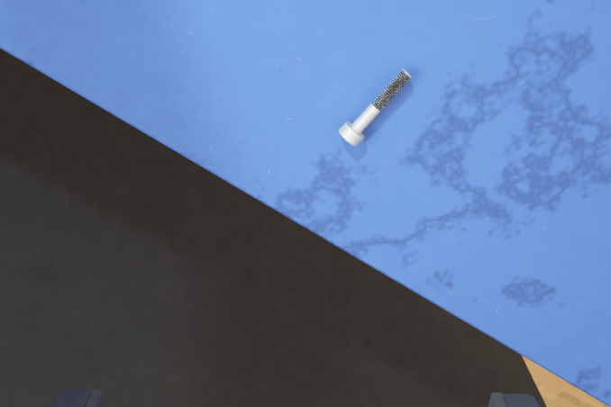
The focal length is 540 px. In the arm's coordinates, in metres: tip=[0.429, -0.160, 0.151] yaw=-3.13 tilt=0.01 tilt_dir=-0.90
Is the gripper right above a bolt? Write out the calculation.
Bolt: at (372, 110)
Spot straight below the gripper: (299, 112)
Offset right in the picture ≈ 0.033 m
Offset up in the picture ≈ 0.005 m
Picture right, in the arm's axes = (cos(yaw), sin(yaw)) = (cos(-3.13), sin(-3.13)) = (-1.000, -0.012)
Picture up, in the arm's axes = (-sin(yaw), cos(yaw)) = (0.012, -1.000)
Move = offset right × picture right + offset up × picture up = 0.033 × (-1.000, -0.012) + 0.005 × (0.012, -1.000) = (-0.033, -0.005) m
Goal = tip + move = (0.429, -0.160) + (-0.033, -0.005) = (0.396, -0.165) m
Length of the move = √((-0.033)² + (-0.005)²) = 0.033 m
Lined up (within 0.02 m)? 0.033 ≥ 0.02, so no
